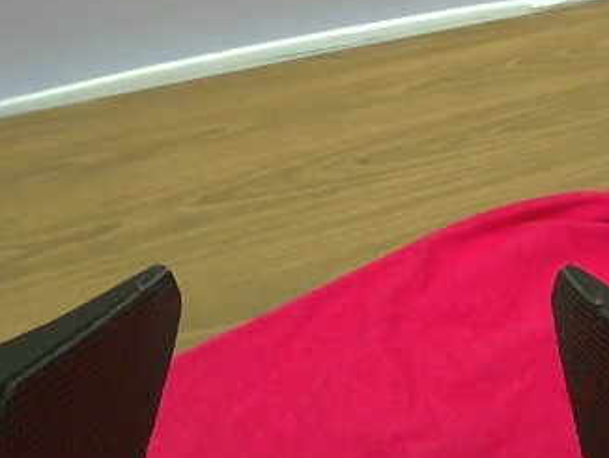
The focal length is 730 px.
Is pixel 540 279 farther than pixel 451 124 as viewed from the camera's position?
No

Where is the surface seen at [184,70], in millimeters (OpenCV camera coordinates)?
(-103, -138, 645)

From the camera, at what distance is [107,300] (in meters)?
0.129

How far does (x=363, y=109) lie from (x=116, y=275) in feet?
0.741

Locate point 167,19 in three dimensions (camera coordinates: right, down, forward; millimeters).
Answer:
(-115, -177, 627)

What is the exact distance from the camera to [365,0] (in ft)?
2.112

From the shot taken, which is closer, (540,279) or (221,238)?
(540,279)

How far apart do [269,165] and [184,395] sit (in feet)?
0.623

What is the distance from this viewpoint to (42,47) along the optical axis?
629mm

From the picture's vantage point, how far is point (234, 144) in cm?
57.2

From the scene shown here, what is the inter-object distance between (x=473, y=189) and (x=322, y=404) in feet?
0.628

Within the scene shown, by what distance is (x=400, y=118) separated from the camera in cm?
56.9

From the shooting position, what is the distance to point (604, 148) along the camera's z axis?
52.3cm

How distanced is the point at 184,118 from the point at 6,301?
0.193 metres

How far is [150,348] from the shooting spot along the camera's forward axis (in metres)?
0.140

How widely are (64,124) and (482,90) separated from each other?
13.42 inches

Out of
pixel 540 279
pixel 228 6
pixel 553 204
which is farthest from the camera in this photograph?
pixel 228 6

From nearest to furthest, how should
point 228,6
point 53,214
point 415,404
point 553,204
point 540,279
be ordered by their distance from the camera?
1. point 415,404
2. point 540,279
3. point 553,204
4. point 53,214
5. point 228,6

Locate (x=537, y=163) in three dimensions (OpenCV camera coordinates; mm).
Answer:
(171, -48, 521)

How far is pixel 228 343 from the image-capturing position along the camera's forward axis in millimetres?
455

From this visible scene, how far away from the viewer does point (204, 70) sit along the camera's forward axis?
0.642 m

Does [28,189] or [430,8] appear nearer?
[28,189]

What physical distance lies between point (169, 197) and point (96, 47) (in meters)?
0.178
